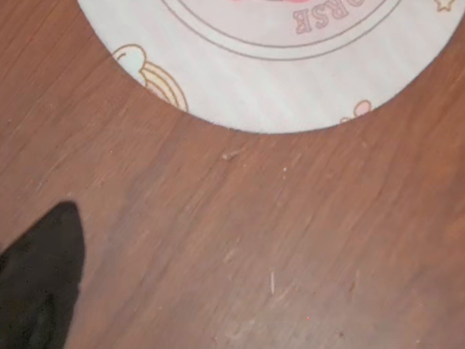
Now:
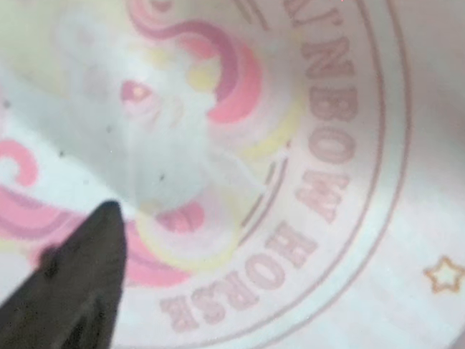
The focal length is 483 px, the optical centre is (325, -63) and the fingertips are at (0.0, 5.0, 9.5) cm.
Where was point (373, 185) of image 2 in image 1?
out of view
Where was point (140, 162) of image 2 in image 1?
out of view
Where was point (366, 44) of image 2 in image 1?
out of view
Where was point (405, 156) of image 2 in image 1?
out of view
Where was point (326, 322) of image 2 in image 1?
[382, 29]
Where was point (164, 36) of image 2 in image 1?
out of view
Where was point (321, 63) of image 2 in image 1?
out of view
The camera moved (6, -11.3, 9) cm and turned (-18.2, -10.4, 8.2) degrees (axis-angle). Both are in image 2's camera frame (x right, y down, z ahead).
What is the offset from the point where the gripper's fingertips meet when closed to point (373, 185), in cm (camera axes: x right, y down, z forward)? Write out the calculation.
In image 1: out of view, so can't triangulate
Depth by eye ≈ 9.6 cm
Right of the camera ≈ 1.0 cm
Down from the camera ≈ 4.6 cm
Offset = (right, down, depth) - fingertips = (1.0, 4.6, 9.6) - (0.0, 5.0, 9.5) = (1.0, -0.4, 0.1) cm
Between the fingers? yes
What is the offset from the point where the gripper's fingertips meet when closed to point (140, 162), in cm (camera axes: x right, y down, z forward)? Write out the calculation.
In image 1: out of view, so can't triangulate
Depth by eye ≈ 10.1 cm
Right of the camera ≈ -3.9 cm
Down from the camera ≈ 4.4 cm
Offset = (right, down, depth) - fingertips = (-3.9, 4.4, 10.1) - (0.0, 5.0, 9.5) = (-3.9, -0.6, 0.6) cm
Between the fingers? maybe
